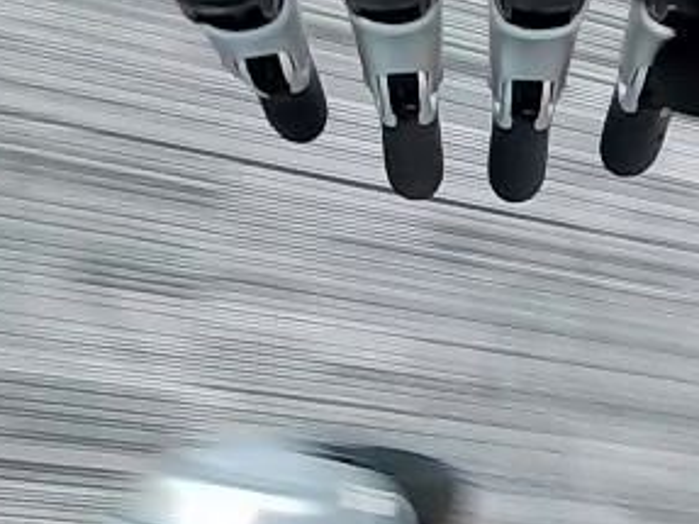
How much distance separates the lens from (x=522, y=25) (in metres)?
0.139

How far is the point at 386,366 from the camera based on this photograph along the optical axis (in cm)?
50.8

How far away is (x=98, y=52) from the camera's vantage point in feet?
1.756

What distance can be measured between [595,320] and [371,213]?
0.170 meters

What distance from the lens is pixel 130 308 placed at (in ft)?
1.753

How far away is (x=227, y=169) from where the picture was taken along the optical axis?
0.530 metres

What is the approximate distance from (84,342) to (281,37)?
0.424m

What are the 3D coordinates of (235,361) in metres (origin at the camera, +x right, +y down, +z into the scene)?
(-0.074, 0.068, 0.527)

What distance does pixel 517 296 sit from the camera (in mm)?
505

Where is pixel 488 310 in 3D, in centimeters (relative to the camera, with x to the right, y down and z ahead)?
(9.2, 3.2, 50.3)

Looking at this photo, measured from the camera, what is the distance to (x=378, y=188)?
524 mm

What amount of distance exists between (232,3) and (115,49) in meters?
0.438

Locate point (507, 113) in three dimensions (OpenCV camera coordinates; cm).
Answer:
(3.5, -3.3, 17.1)

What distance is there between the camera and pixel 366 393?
0.510 meters

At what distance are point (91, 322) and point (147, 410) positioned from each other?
0.220ft

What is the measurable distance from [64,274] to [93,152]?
0.263 ft

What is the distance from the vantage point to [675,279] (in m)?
0.510

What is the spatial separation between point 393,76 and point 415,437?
0.374 m
